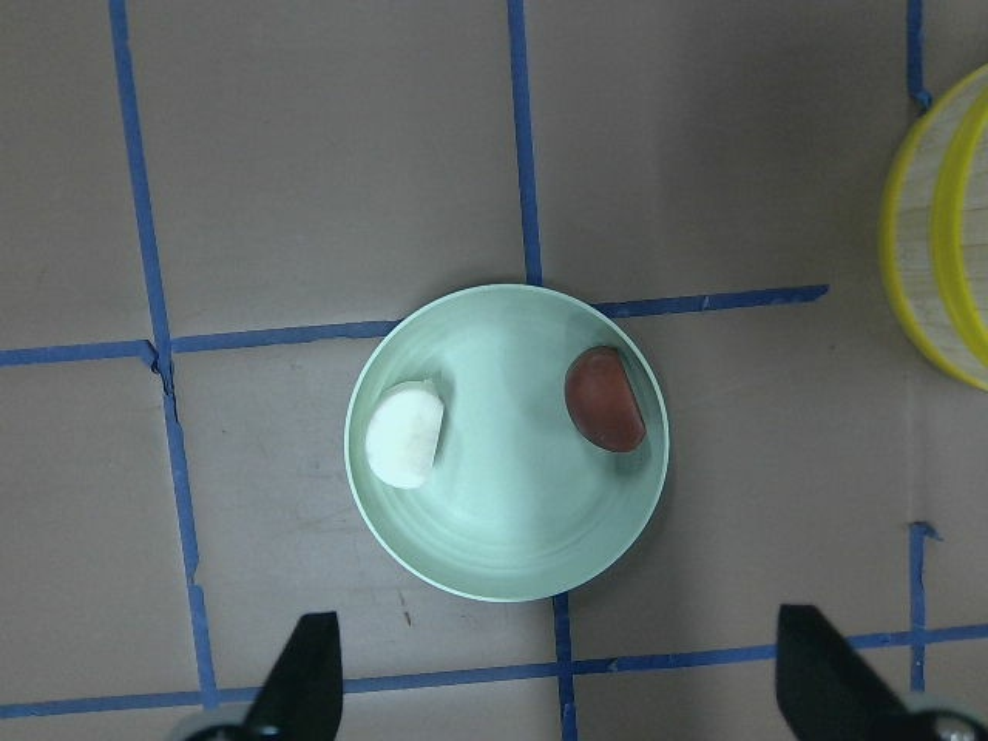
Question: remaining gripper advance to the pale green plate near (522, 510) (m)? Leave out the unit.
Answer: 0.303

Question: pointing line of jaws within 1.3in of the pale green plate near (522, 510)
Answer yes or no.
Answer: no

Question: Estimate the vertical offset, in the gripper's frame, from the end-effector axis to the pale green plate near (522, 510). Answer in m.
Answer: down 0.067

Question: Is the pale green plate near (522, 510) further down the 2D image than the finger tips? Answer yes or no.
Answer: no

